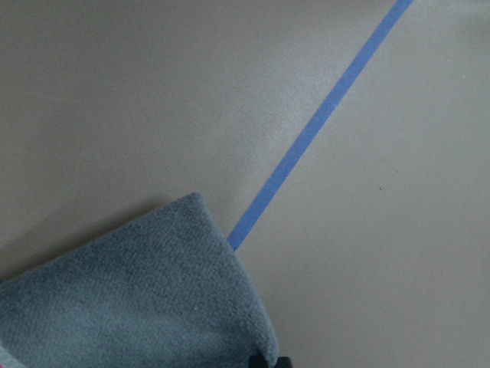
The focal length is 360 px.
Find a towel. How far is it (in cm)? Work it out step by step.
Location: (138, 307)
Opposite edges: (8, 280), (249, 280)
Size in pixels = 249 - 8 = 241 px
True size: about 11.2 cm
Distance = focal length * true size / size in pixels = 360 * 11.2 / 241 = 16.7 cm
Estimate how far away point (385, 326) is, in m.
0.276
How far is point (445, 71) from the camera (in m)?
0.294
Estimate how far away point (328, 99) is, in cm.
24.9
